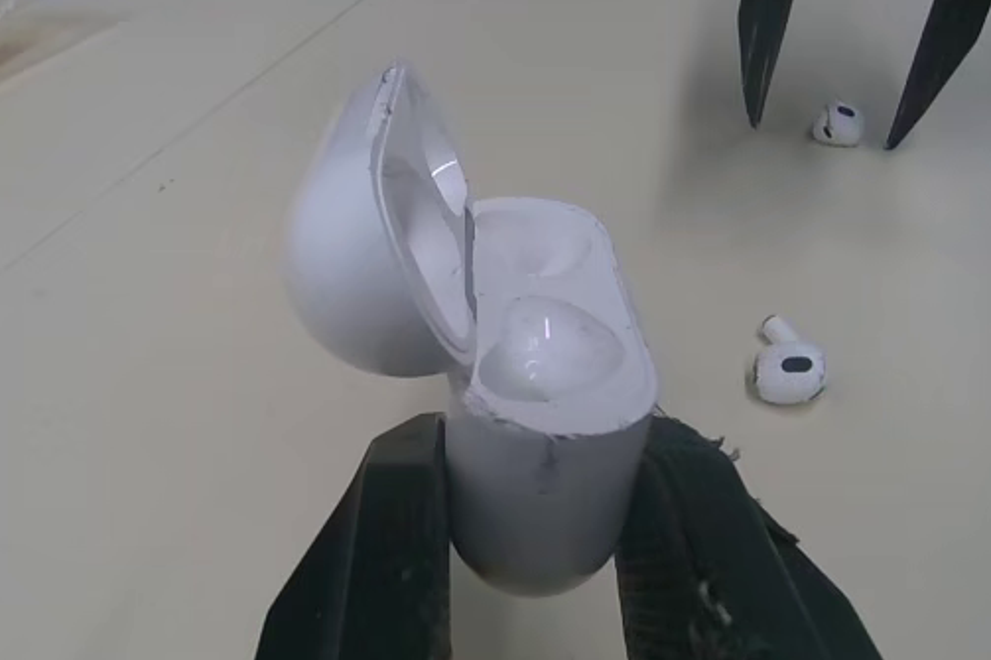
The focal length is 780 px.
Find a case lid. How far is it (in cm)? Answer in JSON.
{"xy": [379, 251], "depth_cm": 7.1}
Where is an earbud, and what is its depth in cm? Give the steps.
Location: (791, 369)
Edges: (758, 357), (826, 368)
Apparent size = sqrt((826 - 758)**2 + (368 - 357)**2) = 69 px
Actual size ~ 1.6 cm
Depth = focal length * actual size / apparent size = 780 * 1.6 / 69 = 18.1 cm
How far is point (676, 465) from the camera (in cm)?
7.4
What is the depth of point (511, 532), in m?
0.078
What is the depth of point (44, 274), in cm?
27.1
